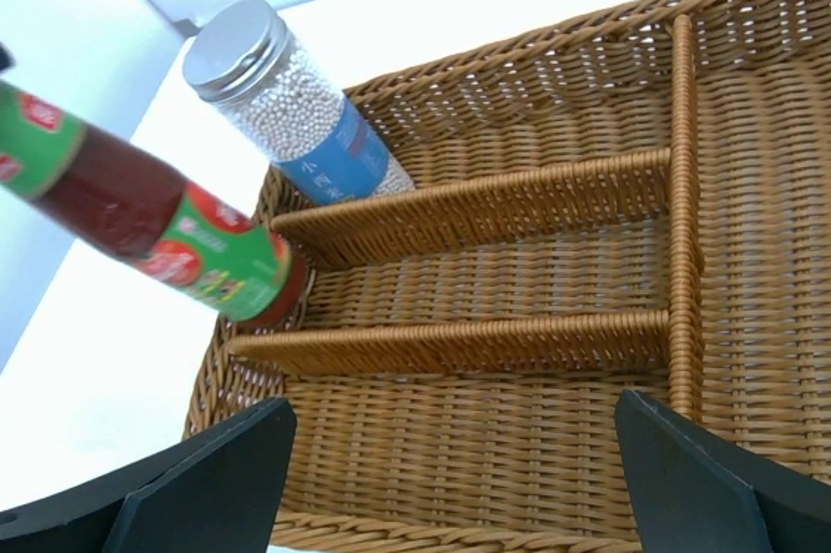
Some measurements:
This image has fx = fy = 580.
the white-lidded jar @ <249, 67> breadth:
54 mm
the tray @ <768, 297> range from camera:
270 mm
